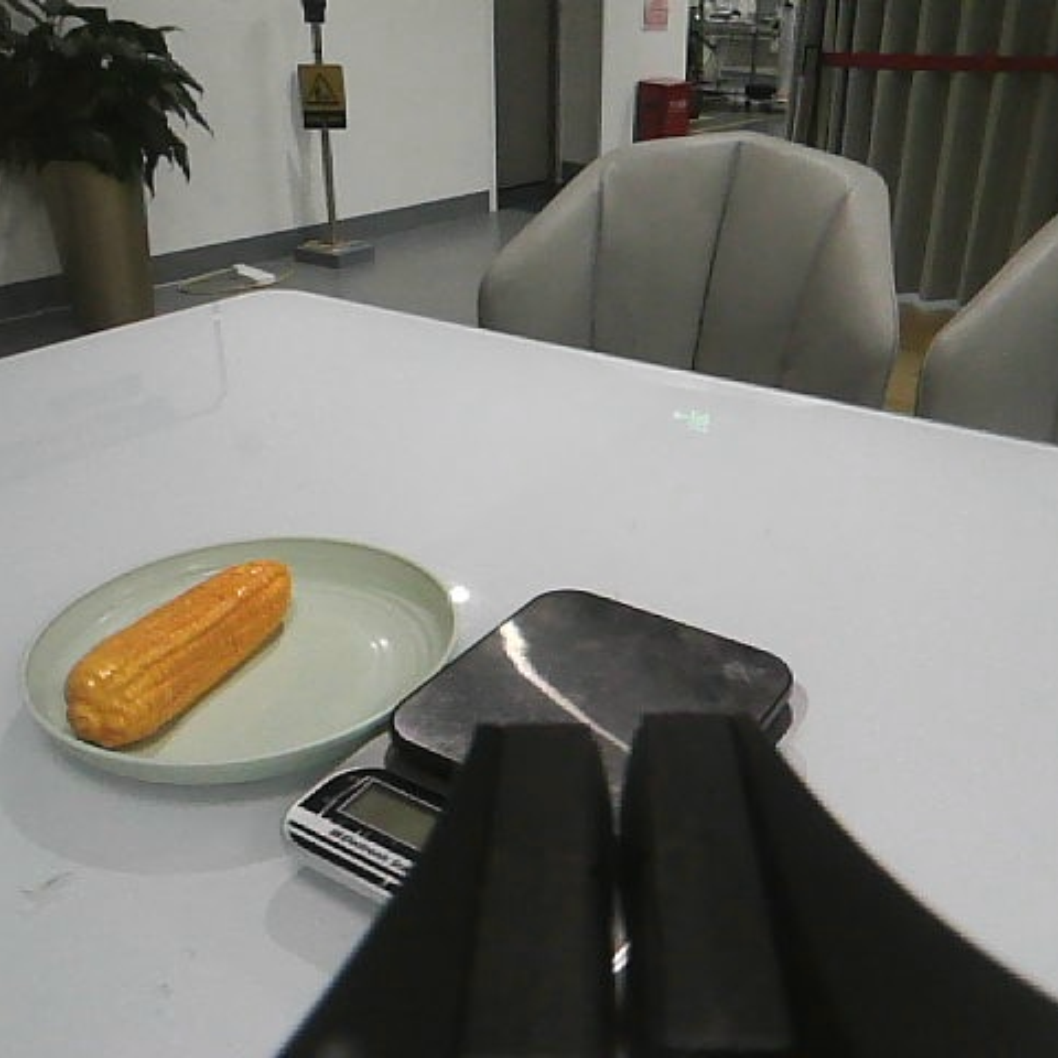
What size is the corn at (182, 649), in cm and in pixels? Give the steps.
Actual size ≈ 12.3 cm
Opposite edges: (72, 724), (290, 578)
Apparent size = √((290 − 72)² + (724 − 578)²) = 262 px
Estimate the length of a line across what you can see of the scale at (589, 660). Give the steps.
Actual size ≈ 20.8 cm
Opposite edges: (285, 819), (726, 639)
Apparent size = √((726 − 285)² + (819 − 639)²) = 476 px
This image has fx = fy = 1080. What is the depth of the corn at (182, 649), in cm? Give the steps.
Distance from the camera = focal length × actual size / apparent size = 1080 × 12.3 / 262 = 50.7 cm
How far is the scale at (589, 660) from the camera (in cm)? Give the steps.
Distance from the camera = focal length × actual size / apparent size = 1080 × 20.8 / 476 = 47.2 cm
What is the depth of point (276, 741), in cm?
47.8
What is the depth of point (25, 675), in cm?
48.4
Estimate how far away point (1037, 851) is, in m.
0.437
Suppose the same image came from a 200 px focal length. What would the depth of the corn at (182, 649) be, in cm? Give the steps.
Distance from the camera = focal length × actual size / apparent size = 200 × 12.3 / 262 = 9.4 cm
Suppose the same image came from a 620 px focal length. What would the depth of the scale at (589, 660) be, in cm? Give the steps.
Distance from the camera = focal length × actual size / apparent size = 620 × 20.8 / 476 = 27.1 cm
